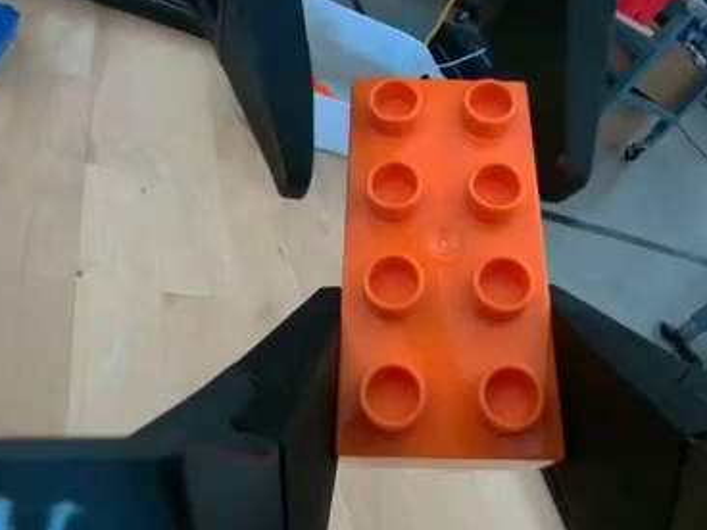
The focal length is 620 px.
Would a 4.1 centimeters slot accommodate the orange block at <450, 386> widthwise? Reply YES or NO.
YES
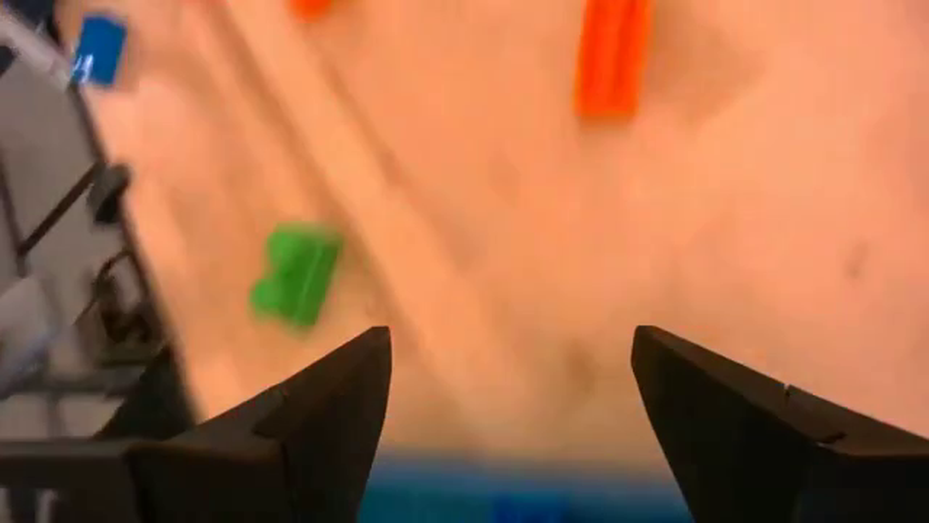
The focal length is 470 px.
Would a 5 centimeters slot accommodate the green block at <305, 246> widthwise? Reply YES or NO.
YES
